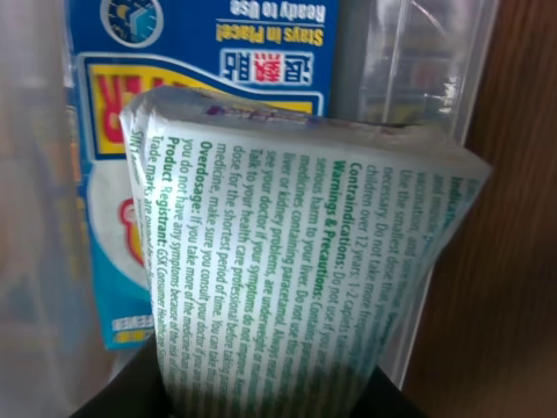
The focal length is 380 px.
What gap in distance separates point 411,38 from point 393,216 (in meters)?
0.163

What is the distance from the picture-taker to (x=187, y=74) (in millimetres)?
144

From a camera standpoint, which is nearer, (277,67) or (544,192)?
(277,67)

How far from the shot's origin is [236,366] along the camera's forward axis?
63 millimetres

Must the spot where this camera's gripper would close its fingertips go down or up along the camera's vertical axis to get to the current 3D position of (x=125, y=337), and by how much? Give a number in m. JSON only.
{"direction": "down", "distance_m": 0.030}

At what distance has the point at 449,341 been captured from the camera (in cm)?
27.3

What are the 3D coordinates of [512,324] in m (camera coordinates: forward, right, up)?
(0.277, 0.166, -0.082)

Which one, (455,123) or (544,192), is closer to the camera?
(455,123)

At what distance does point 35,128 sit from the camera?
0.168 meters

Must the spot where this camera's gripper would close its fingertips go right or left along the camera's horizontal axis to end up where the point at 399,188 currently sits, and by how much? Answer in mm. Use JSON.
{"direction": "right", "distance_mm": 23}

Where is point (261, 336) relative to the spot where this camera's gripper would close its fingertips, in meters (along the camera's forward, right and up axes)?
(-0.034, 0.004, 0.014)

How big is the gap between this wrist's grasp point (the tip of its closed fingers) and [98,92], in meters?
0.111

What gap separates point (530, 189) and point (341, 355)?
0.224 metres

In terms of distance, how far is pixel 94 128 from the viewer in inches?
5.73

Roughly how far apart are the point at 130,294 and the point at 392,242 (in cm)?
15.3

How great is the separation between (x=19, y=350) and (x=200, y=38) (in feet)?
0.678

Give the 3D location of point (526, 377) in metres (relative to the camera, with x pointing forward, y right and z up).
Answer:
(0.304, 0.192, -0.131)

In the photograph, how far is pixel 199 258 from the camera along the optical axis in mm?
56

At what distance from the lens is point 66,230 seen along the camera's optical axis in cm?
19.0

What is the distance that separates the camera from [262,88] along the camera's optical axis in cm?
15.1

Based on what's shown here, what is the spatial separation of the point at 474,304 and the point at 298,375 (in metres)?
0.241

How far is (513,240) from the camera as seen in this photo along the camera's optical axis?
0.811ft

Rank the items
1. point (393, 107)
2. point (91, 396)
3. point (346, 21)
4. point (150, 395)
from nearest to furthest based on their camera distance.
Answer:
1. point (150, 395)
2. point (346, 21)
3. point (393, 107)
4. point (91, 396)

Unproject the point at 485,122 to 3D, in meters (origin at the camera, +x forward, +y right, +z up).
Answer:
(0.210, 0.112, 0.047)

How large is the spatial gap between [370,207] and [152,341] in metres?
0.050

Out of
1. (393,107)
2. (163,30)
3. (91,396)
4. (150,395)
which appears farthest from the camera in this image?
(91,396)

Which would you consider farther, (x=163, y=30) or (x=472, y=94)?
(x=472, y=94)
